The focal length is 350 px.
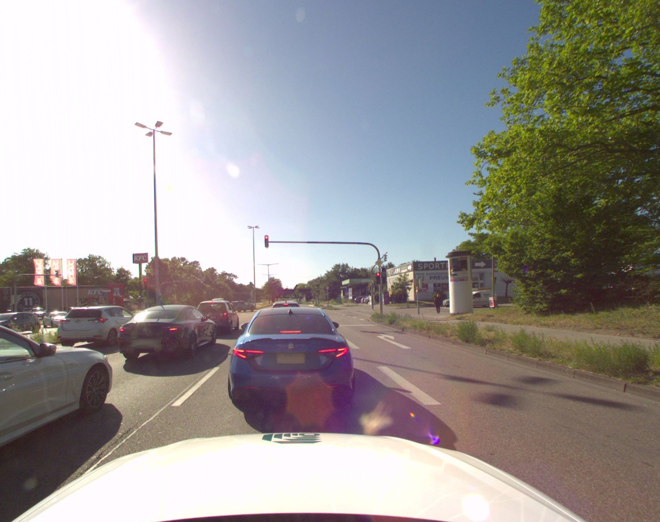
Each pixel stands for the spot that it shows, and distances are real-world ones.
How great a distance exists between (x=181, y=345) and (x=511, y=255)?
48.7 ft

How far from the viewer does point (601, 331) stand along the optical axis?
12042mm

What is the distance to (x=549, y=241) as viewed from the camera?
15.1m

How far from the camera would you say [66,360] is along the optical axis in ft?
12.6

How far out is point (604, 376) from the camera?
21.8ft

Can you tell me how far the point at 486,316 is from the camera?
63.6 ft

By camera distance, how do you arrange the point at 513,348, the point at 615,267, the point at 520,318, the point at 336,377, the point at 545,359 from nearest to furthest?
the point at 336,377 < the point at 545,359 < the point at 513,348 < the point at 615,267 < the point at 520,318

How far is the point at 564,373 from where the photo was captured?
24.5 ft

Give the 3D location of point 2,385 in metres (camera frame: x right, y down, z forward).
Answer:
(-3.08, 1.14, 2.85)

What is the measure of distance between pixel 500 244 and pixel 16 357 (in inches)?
775

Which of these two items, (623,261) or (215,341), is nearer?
(215,341)

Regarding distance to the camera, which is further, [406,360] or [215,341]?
[215,341]

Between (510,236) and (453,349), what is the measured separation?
8.52m

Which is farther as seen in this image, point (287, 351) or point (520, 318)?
point (520, 318)

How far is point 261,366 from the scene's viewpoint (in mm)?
4530

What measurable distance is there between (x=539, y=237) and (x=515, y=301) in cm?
327

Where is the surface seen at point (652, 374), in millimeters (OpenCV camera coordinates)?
(5226, 1885, 6360)

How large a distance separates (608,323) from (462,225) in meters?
15.5

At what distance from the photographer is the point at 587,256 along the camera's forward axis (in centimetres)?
1430

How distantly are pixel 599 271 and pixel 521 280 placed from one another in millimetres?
3041

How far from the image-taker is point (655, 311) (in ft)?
40.0

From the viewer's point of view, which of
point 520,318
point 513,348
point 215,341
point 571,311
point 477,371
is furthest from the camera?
point 520,318

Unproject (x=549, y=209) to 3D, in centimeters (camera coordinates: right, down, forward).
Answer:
(946, -210, 1722)
